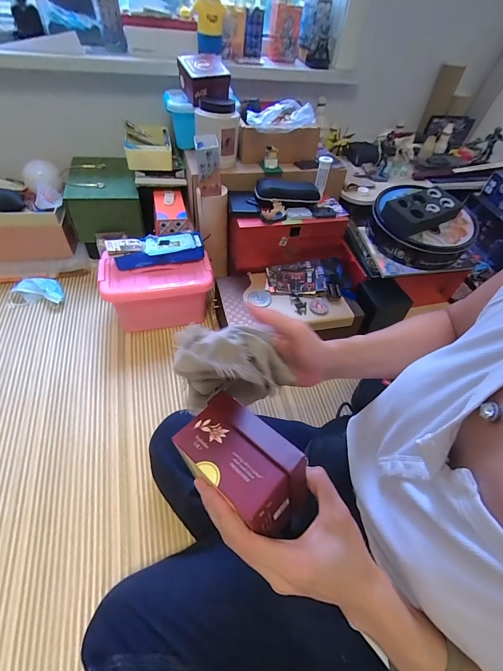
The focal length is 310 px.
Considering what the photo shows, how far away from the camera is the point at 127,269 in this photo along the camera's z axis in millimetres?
742

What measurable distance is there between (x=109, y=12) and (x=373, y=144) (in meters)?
0.822

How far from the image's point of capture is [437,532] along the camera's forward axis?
0.231 metres

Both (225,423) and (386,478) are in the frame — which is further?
(386,478)

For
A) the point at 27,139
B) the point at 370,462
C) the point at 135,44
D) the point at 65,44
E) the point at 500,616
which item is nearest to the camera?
the point at 500,616

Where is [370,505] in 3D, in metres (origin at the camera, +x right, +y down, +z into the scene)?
(0.129, 0.184, 0.332)

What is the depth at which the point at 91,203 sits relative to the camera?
79.8cm

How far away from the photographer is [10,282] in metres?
0.872

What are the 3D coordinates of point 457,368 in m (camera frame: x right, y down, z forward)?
(0.169, 0.027, 0.251)

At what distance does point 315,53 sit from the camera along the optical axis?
2.921 feet

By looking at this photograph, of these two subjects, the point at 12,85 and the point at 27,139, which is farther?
the point at 27,139

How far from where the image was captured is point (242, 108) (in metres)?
0.786

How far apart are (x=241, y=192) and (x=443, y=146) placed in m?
0.805

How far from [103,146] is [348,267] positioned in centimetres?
85.6

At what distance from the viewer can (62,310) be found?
0.817 metres

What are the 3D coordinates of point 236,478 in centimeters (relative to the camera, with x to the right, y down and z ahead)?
(-1.2, 11.0, 23.4)

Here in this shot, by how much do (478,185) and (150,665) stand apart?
1.319 meters

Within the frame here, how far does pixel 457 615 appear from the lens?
216mm

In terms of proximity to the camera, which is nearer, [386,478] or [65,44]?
[386,478]

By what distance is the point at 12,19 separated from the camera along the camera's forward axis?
30.60 inches

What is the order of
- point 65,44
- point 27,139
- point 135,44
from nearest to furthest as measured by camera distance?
1. point 65,44
2. point 135,44
3. point 27,139

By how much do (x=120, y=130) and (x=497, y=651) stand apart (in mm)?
1218

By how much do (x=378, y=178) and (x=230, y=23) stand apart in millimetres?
571
